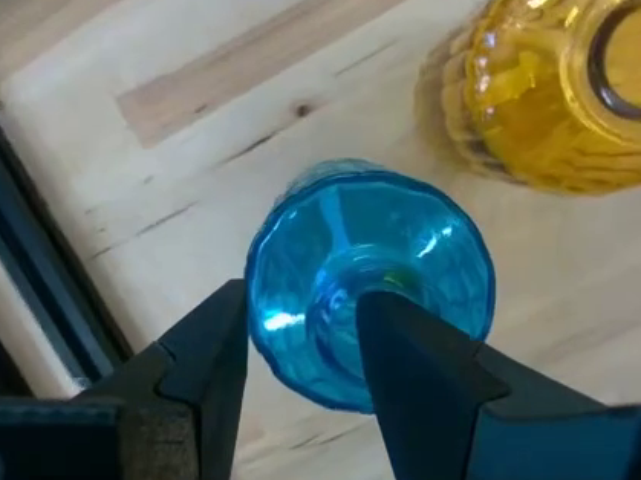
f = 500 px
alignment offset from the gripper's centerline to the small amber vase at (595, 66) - right by 5.8 cm / up by 5.0 cm
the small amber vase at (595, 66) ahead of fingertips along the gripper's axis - 0.9 cm
